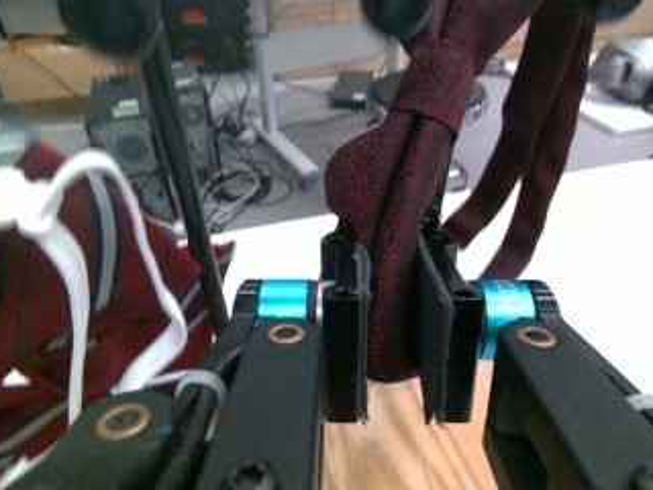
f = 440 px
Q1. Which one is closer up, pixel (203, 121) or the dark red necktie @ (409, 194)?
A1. The dark red necktie @ (409, 194).

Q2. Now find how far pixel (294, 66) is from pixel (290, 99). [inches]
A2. Approximately 22.7 in.

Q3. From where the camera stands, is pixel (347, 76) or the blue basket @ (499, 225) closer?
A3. No blue basket in view, so I can't say.

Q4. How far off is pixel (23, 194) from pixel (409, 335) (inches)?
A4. Approximately 3.3 in.

